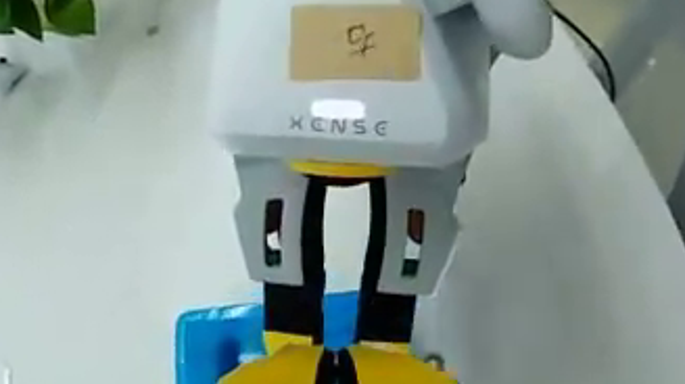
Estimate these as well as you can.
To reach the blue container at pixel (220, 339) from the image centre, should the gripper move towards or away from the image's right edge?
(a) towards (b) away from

b

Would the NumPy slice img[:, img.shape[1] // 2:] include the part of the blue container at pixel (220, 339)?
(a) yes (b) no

b

